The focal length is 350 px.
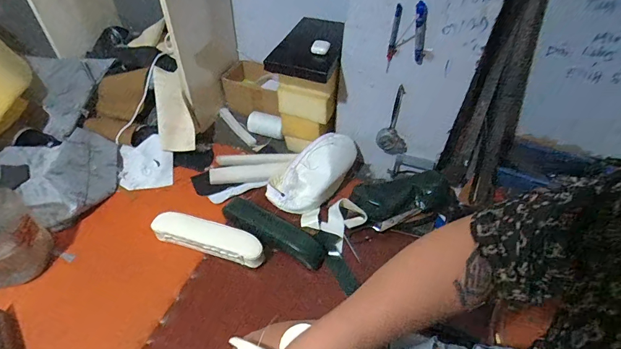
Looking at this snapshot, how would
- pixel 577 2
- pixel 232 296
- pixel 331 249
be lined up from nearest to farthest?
pixel 232 296 → pixel 331 249 → pixel 577 2

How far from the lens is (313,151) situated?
102.7 cm

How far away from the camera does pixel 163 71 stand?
3.626ft

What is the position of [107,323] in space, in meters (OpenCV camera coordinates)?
(-0.446, 0.327, 0.783)

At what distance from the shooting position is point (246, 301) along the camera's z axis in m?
0.793

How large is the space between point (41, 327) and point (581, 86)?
1.540m

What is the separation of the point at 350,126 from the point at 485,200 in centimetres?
53.7

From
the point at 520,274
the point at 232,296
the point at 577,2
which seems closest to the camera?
the point at 520,274

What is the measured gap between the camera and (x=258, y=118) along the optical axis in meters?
1.197

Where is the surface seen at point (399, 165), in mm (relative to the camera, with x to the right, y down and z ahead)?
(277, -28, 1102)

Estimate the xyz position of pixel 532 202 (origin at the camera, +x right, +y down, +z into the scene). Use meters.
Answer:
(0.204, 0.025, 0.326)

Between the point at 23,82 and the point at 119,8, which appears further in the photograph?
the point at 119,8

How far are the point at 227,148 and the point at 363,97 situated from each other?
0.469 m

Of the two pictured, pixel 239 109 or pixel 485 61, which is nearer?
pixel 485 61

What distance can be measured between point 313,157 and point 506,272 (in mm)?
732

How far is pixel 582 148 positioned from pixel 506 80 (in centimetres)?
36.3

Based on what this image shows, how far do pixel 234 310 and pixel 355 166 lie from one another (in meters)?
0.554

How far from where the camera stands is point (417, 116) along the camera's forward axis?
1.010 meters

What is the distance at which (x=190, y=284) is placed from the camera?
0.814 metres

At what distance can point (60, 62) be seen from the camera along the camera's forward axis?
46.07 inches

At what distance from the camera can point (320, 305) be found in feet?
2.638

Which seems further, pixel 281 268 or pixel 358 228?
pixel 358 228

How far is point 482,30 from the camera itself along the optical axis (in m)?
0.842
